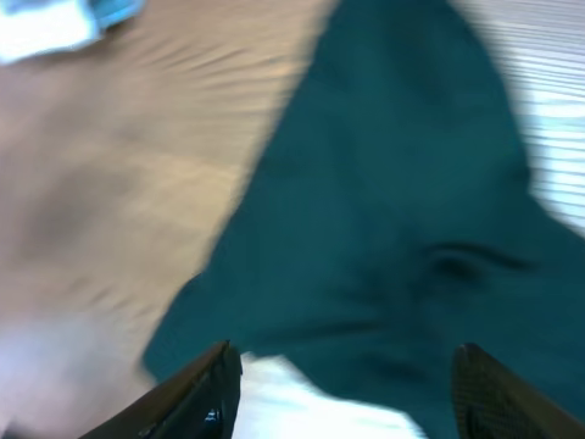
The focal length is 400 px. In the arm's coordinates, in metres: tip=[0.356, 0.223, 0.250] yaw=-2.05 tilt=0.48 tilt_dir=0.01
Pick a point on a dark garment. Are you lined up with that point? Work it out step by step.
Dark garment: pixel (394, 255)
Spot straight below the gripper: (415, 256)
Gap right in the image ≈ -0.018 m
Gap up in the image ≈ 0.000 m
Image right, in the arm's axes = (cos(yaw), sin(yaw)) = (cos(-2.05), sin(-2.05)) = (-0.461, -0.887)
Image up, in the arm's axes = (-sin(yaw), cos(yaw)) = (0.887, -0.461)
Move = gap right × image right + gap up × image up = -0.018 × (-0.461, -0.887) + 0.000 × (0.887, -0.461) = (0.008, 0.016) m
New position = tip + move = (0.356, 0.223) + (0.008, 0.016) = (0.364, 0.239) m
Length of the move = √(0.008² + 0.016²) = 0.018 m
Lined up (within 0.02 m)? 0.018 < 0.02, so yes
